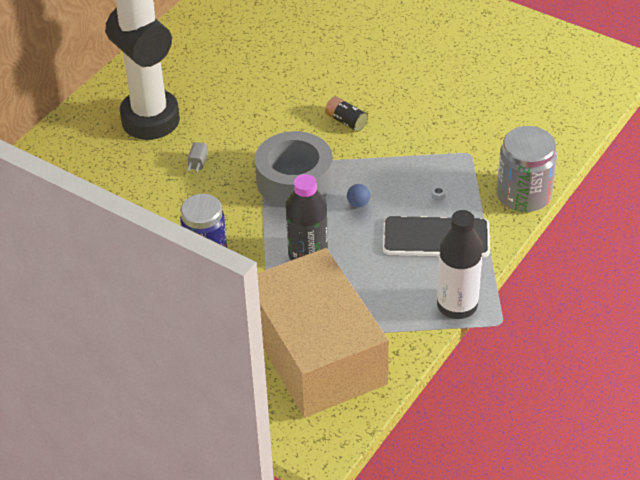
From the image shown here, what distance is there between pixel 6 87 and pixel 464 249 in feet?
2.483

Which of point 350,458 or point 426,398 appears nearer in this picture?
point 350,458

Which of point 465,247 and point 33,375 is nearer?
point 33,375

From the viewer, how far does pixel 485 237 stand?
2.114 metres

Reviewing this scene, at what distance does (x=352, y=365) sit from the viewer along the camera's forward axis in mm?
1880

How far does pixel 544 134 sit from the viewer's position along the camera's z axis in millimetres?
2119

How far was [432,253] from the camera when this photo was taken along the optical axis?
2.097 metres

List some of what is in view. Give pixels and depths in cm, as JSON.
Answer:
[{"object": "bottle", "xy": [306, 218], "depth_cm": 202.2}]

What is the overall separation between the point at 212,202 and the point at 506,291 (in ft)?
3.756

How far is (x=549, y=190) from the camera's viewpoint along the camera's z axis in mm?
2142

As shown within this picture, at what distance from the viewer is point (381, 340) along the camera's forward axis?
1.879 meters

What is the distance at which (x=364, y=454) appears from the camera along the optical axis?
1873mm

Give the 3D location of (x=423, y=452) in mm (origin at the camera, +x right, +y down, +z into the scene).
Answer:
(193, 396, 2762)

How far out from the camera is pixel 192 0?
2.527 m

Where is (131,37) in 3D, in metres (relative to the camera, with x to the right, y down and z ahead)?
(-0.274, -0.294, 2.149)

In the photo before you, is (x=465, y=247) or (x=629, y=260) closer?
(x=465, y=247)

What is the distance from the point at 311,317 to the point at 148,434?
32.3 cm

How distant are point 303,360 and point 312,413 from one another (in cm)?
9.0
